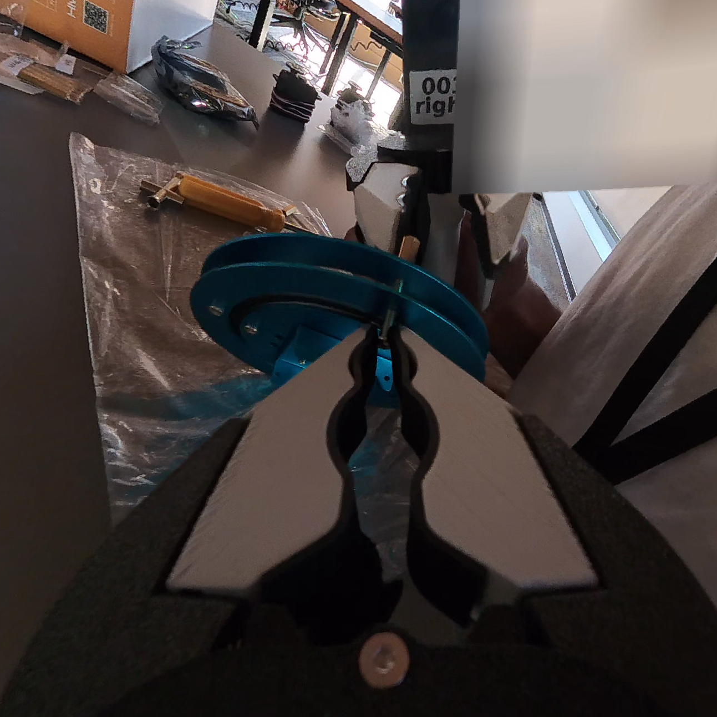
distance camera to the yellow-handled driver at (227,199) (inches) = 12.2
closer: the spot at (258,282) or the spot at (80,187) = spot at (258,282)
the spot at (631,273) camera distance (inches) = 10.6
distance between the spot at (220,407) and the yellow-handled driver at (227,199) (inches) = 6.5
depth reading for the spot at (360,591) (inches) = 6.8
